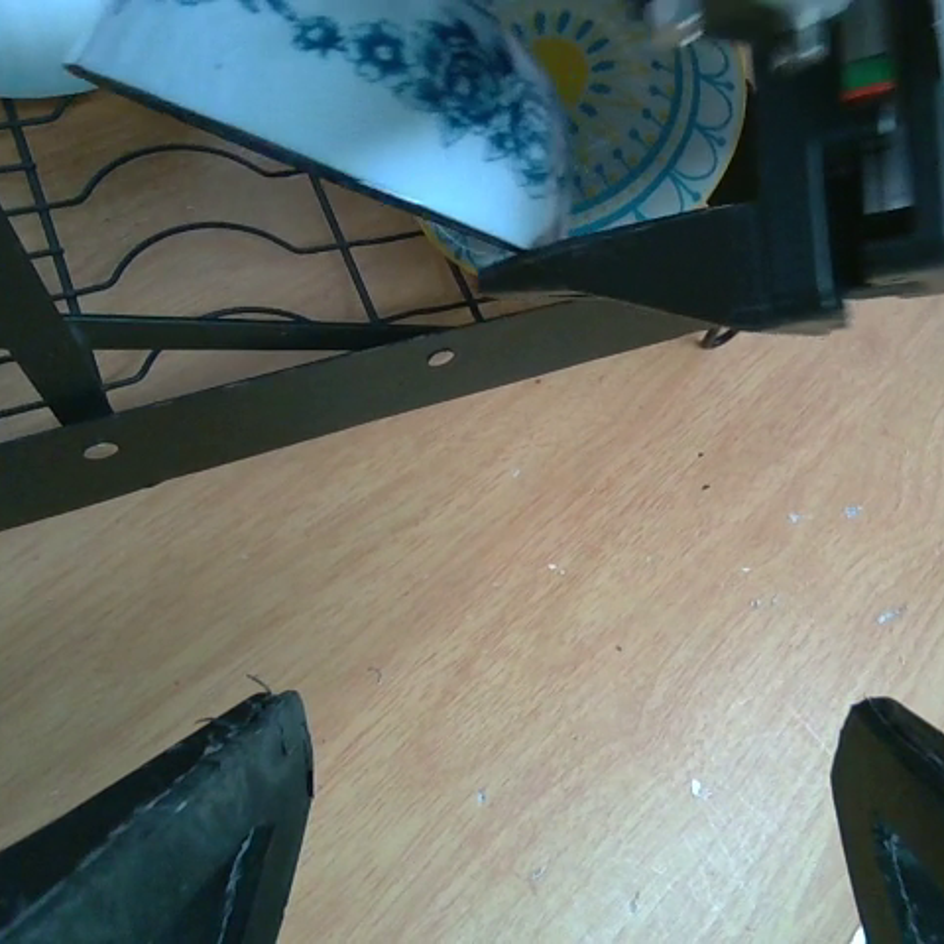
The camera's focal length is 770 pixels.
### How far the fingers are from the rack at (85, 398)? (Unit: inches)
Approximately 6.2 inches

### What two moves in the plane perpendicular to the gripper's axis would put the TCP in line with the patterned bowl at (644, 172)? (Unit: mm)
Right: 25 millimeters and up: 45 millimeters

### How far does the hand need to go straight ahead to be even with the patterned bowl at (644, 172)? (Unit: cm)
Approximately 23.9 centimeters

